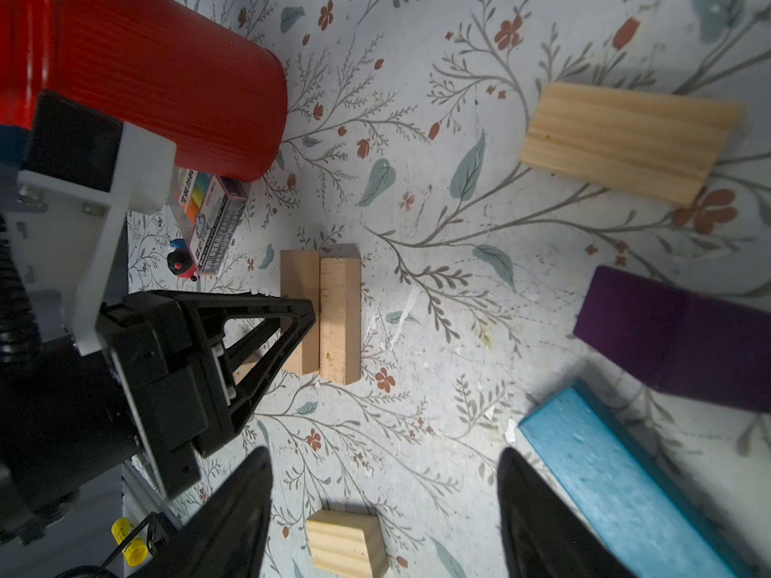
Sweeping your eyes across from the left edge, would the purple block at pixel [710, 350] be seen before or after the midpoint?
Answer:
after
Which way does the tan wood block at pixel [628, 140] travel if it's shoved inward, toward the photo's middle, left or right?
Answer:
left
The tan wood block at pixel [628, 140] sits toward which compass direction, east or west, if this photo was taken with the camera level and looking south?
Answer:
west
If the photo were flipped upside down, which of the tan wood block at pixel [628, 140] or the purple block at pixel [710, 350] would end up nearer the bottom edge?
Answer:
the tan wood block
